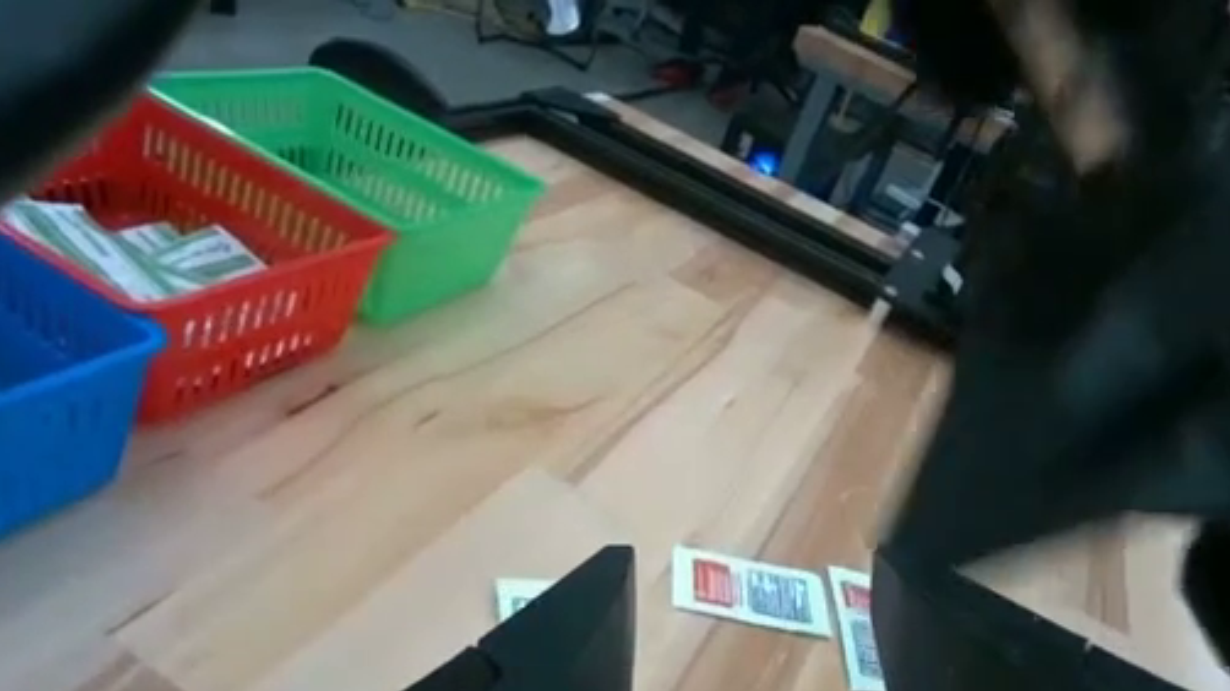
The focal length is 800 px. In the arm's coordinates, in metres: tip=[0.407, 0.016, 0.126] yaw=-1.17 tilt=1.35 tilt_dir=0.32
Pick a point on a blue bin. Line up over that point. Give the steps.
Blue bin: pixel (25, 354)
Spot straight below the gripper: below the picture
Gap right in the picture: about -0.196 m
Gap up in the picture: about 0.140 m
Picture right, in the arm's axes = (cos(yaw), sin(yaw)) = (cos(-1.17), sin(-1.17)) = (0.390, -0.921)
Picture up, in the arm's axes = (-sin(yaw), cos(yaw)) = (0.921, 0.390)
Move = gap right * picture right + gap up * picture up = -0.196 * (0.390, -0.921) + 0.140 * (0.921, 0.390) = (0.053, 0.235) m
Goal = tip + move = (0.407, 0.016) + (0.053, 0.235) = (0.460, 0.251) m
Length of the move = sqrt(0.053^2 + 0.235^2) = 0.241 m
Lined up before the move (within 0.02 m)? 0.241 >= 0.02, so no
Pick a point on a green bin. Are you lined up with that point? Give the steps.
Green bin: pixel (439, 192)
Spot straight below the gripper: below the picture
Gap right in the picture: about -0.122 m
Gap up in the picture: about 0.345 m
Picture right, in the arm's axes = (cos(yaw), sin(yaw)) = (cos(-1.17), sin(-1.17)) = (0.390, -0.921)
Picture up, in the arm's axes = (-sin(yaw), cos(yaw)) = (0.921, 0.390)
Move = gap right * picture right + gap up * picture up = -0.122 * (0.390, -0.921) + 0.345 * (0.921, 0.390) = (0.270, 0.247) m
Goal = tip + move = (0.407, 0.016) + (0.270, 0.247) = (0.677, 0.263) m
Length of the move = sqrt(0.270^2 + 0.247^2) = 0.366 m
Lined up (within 0.02 m)? 0.366 >= 0.02, so no
